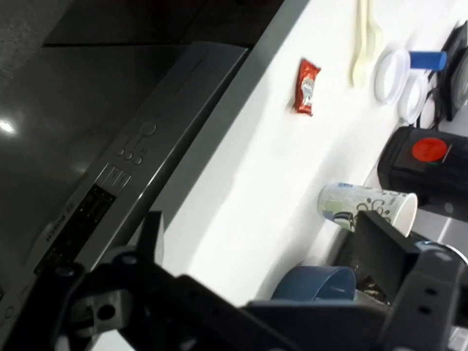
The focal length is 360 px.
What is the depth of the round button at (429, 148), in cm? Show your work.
True size: about 4.6 cm
Endpoints: (429, 137), (429, 162)
Size in pixels = 162 - 137 = 25 px
Depth = focal length * true size / size in pixels = 360 * 4.6 / 25 = 66.2 cm
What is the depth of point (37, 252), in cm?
42.5
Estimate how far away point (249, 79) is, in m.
0.399
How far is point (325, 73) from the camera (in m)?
0.468
